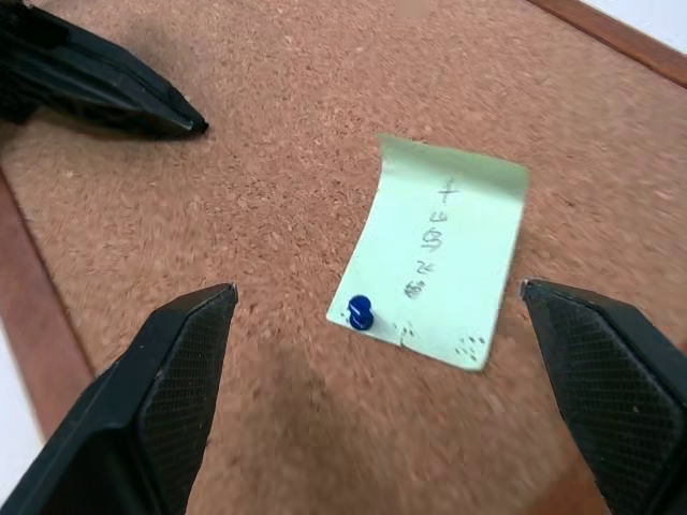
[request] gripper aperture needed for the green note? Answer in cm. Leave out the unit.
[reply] 5.2
